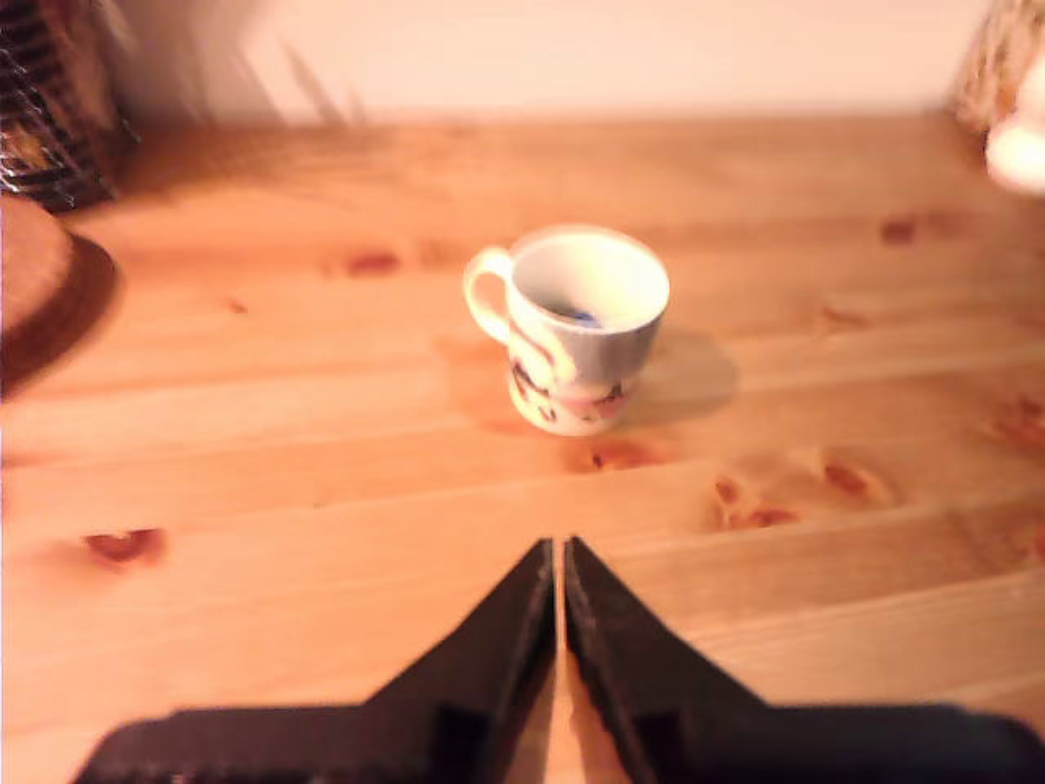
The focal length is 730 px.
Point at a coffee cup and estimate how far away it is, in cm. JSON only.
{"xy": [573, 327], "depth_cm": 34.4}
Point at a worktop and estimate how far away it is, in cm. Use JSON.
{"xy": [294, 474], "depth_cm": 37.1}
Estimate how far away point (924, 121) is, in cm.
74.6
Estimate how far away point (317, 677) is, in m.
0.300
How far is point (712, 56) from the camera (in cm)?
67.7
